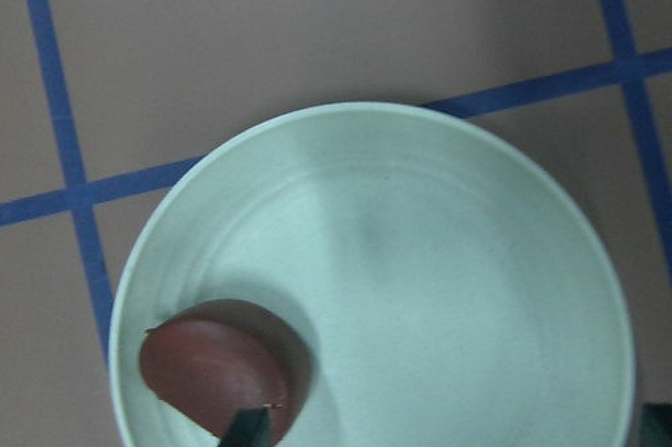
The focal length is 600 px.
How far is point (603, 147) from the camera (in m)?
0.25
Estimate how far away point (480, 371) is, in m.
0.25
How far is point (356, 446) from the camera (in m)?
0.25
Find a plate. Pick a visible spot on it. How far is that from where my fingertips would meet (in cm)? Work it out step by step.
Where the fingertips would meet: at (450, 420), depth ≈ 16.0 cm
Plate: at (445, 282), depth ≈ 25.0 cm
Ahead = object depth − fingertip depth = 25.0 − 16.0 = 9.0 cm
Right of the fingertips ≈ 0.4 cm
Down from the fingertips ≈ -2.4 cm
Straight-line distance = √(ahead² + right² + down²) = √(9.0² + 0.4² + (-2.4)²) = 9.3 cm
